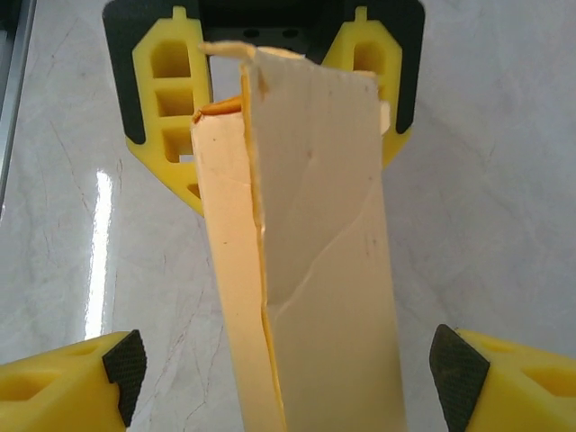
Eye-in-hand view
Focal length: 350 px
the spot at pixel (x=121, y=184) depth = 30.5 cm
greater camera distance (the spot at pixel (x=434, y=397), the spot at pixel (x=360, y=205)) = the spot at pixel (x=434, y=397)
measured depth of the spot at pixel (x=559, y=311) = 30.2 cm
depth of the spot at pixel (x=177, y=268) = 28.6 cm
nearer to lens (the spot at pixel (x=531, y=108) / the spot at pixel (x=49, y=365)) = the spot at pixel (x=49, y=365)
